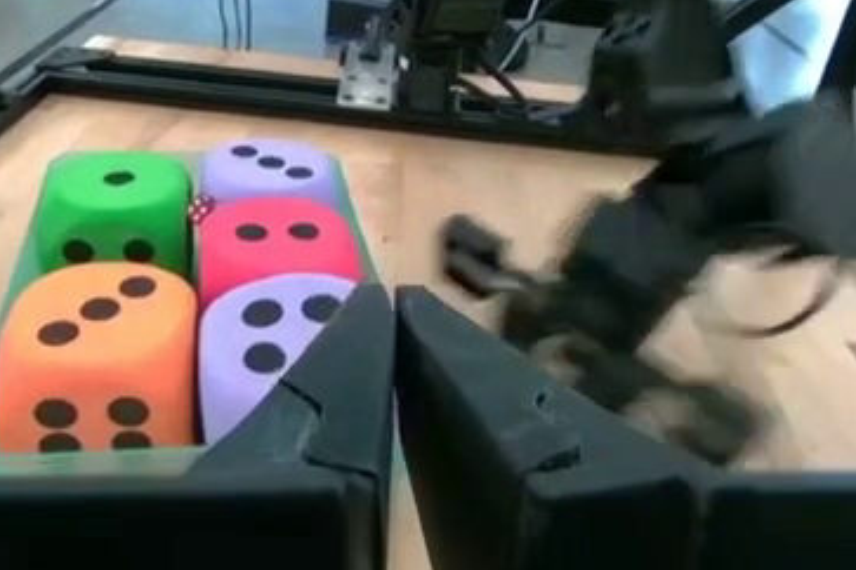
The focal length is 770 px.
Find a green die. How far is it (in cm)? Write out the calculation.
Position in the image: (114, 196)
Edges: (39, 210), (185, 215)
Apparent span = sqrt((185 - 39)^2 + (215 - 210)^2) = 146 px
True span: about 7.9 cm
Depth = focal length * true span / apparent span = 770 * 7.9 / 146 = 41.7 cm
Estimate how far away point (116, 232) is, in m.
0.408
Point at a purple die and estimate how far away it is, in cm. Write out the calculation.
Position in the image: (251, 168)
Edges: (204, 168), (335, 174)
Apparent span = sqrt((335 - 204)^2 + (174 - 168)^2) = 131 px
True span: about 7.9 cm
Depth = focal length * true span / apparent span = 770 * 7.9 / 131 = 46.4 cm
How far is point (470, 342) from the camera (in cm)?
8.5
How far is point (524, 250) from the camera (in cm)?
55.3
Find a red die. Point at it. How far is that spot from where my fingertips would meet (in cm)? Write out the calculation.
Where the fingertips would meet: pixel (388, 311), depth: about 11.0 cm
Red die: pixel (272, 236), depth: about 39.2 cm
Ahead = object depth - fingertip depth = 39.2 - 11.0 = 28.2 cm
Right of the fingertips: about -3.3 cm
Down from the fingertips: about 1.1 cm
Total distance = sqrt(ahead^2 + right^2 + down^2) = sqrt(28.2^2 + (-3.3)^2 + 1.1^2) = 28.4 cm
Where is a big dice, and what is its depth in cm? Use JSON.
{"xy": [93, 370], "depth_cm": 30.4}
